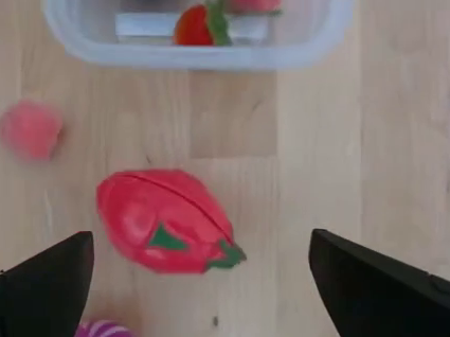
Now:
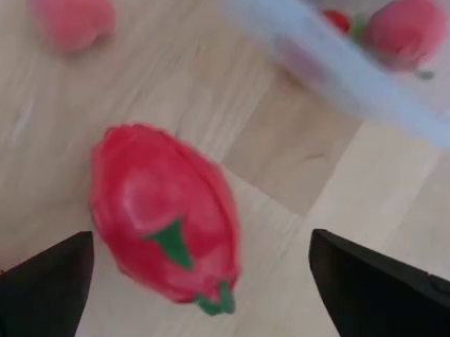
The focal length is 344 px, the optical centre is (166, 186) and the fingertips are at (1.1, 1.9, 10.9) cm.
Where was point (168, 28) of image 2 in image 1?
[97, 95]
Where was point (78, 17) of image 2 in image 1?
[37, 137]
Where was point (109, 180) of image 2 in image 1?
[113, 221]
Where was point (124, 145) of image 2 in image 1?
[109, 193]
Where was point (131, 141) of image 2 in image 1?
[111, 188]
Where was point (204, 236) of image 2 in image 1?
[185, 223]
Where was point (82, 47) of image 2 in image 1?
[52, 149]
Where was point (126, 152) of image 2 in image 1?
[112, 196]
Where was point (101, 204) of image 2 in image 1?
[117, 238]
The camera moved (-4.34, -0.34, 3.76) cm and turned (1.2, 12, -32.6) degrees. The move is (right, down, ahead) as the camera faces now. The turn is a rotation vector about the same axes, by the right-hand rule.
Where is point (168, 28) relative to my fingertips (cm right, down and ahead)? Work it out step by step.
Same point in image 1: (97, 95)
Lens distortion: small
With the camera's turn undone = (97, 95) rotated by (-1.2, -12, 32.6) degrees = (85, 54)
Parallax in x = 85 - 168 = -83 px
Pixels from centre = 85 - 166 = -81 px
Depth = (focal length * move right - pixels from centre * move ahead) / parallax = (344 * (-4.34) - (-81) * 3.76) / (-83) = (-1492.96 - (-304.56)) / (-83) = -1188.4 / (-83) = 14.3 cm
Right of the camera = (x - centre x) * depth / focal length = (168 - 166) * 14.3 / 344 = 0.1 cm
Down from the camera = (y - centre y) * depth / focal length = (28 - 186) * 14.3 / 344 = -6.6 cm
Offset = (right, down, depth) - fingertips = (0.1, -6.6, 14.3) - (1.1, 1.9, 10.9) = (-1.0, -8.5, 3.4) cm
Would the fingertips close on that exact spot? no
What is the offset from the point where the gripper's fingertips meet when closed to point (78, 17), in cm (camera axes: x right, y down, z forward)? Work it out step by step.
Same point in image 1: (37, 137)
Lens distortion: small
With the camera's turn undone = (37, 137) rotated by (-1.2, -12, 32.6) degrees = (3, 51)
Parallax in x = 3 - 78 = -75 px
Pixels from centre = 3 - 166 = -163 px
Depth = (focal length * move right - pixels from centre * move ahead) / parallax = (344 * (-4.34) - (-163) * 3.76) / (-75) = (-1492.96 - (-612.88)) / (-75) = -880.08 / (-75) = 11.7 cm
Right of the camera = (x - centre x) * depth / focal length = (78 - 166) * 11.7 / 344 = -3.0 cm
Down from the camera = (y - centre y) * depth / focal length = (17 - 186) * 11.7 / 344 = -5.7 cm
Offset = (right, down, depth) - fingertips = (-3.0, -5.7, 11.7) - (1.1, 1.9, 10.9) = (-4.1, -7.6, 0.8) cm
Would the fingertips close on that exact spot? no
